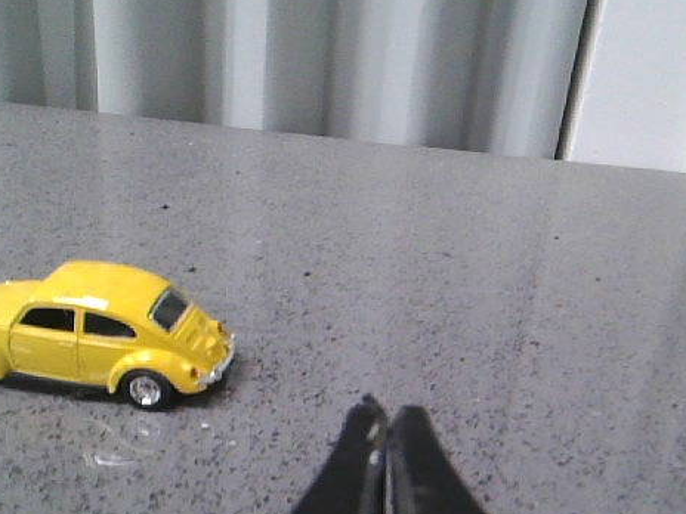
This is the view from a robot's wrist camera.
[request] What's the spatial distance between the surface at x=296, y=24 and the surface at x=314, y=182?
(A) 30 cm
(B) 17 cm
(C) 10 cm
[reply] B
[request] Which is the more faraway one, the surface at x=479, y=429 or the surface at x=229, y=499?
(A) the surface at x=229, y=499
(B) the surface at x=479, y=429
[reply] B
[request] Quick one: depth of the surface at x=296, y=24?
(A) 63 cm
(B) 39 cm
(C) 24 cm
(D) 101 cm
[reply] A
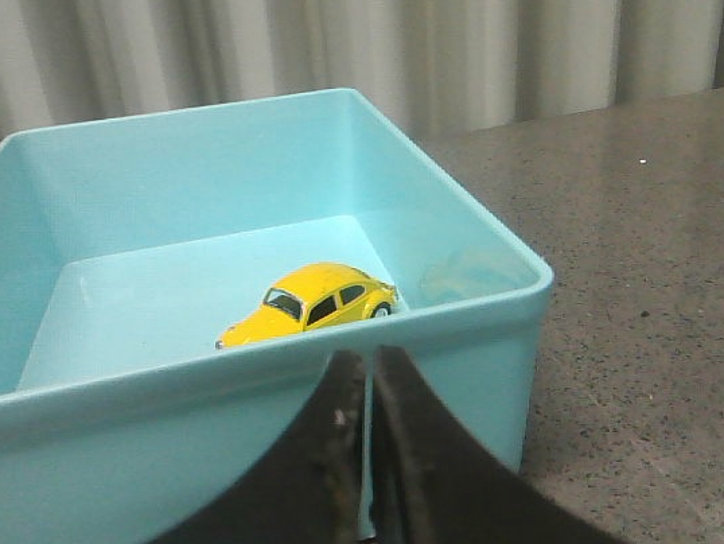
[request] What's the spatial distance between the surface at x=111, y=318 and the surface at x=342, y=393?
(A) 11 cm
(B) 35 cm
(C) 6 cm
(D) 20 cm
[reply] B
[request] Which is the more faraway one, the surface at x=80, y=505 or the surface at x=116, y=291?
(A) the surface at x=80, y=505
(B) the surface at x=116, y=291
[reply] B
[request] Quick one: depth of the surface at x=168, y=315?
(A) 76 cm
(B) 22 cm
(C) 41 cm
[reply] C
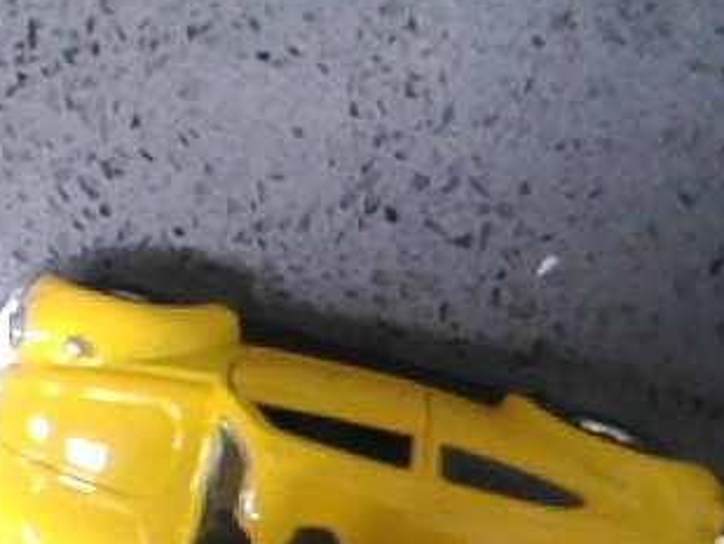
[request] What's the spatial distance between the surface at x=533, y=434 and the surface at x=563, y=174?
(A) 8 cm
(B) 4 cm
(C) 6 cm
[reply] B
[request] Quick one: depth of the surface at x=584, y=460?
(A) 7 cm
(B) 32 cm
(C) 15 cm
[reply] C
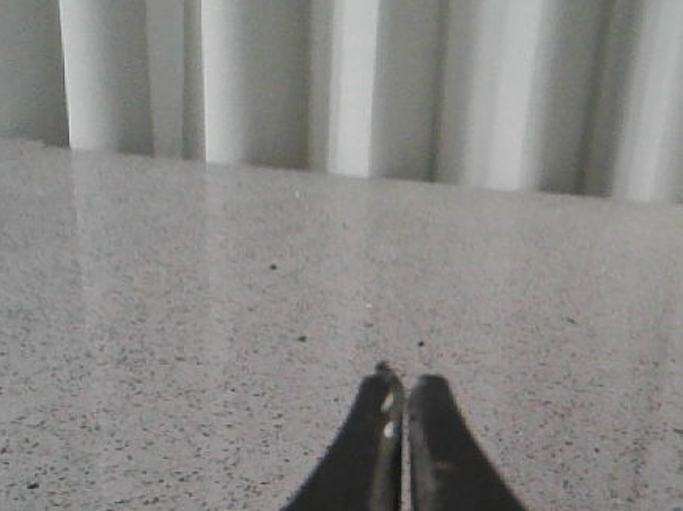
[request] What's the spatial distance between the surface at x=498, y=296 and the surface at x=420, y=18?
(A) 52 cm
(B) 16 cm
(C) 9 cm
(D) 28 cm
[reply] D
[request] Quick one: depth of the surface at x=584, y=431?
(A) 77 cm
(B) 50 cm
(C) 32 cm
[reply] C
